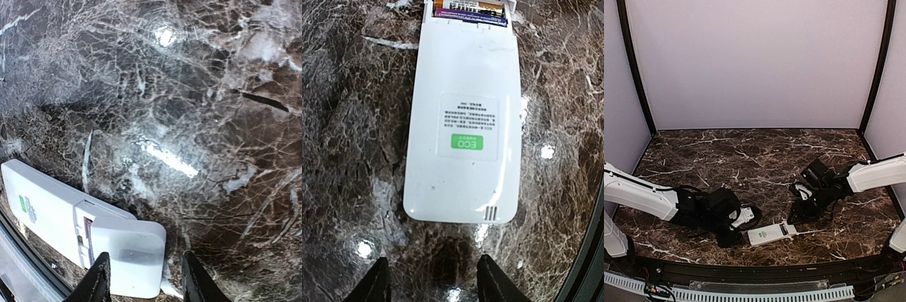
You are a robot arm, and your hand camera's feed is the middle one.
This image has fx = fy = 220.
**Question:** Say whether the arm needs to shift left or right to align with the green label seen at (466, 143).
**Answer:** Right

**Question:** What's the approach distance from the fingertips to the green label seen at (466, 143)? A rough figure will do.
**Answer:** 3 cm

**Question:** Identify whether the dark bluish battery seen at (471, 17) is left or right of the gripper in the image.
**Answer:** Right

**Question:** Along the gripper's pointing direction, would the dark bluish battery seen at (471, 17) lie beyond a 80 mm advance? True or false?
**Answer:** False

